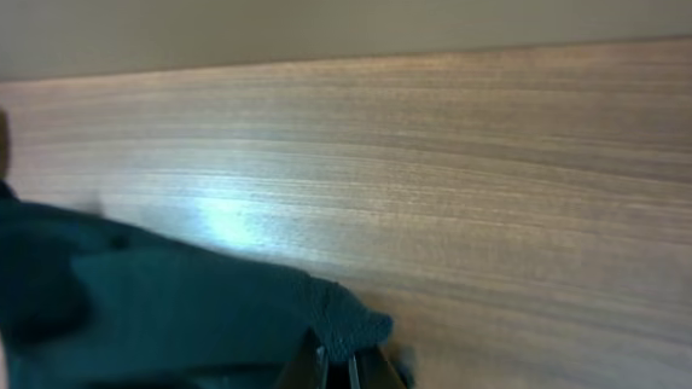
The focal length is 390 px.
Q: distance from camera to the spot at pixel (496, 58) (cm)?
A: 36.8 centimeters
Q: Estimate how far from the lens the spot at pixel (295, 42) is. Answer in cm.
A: 40.3 centimeters
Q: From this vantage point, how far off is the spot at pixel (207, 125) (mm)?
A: 456 millimeters
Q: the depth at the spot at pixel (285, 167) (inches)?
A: 16.1 inches
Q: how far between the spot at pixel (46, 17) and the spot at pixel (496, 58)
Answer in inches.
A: 18.6 inches
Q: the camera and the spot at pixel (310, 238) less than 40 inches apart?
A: Yep
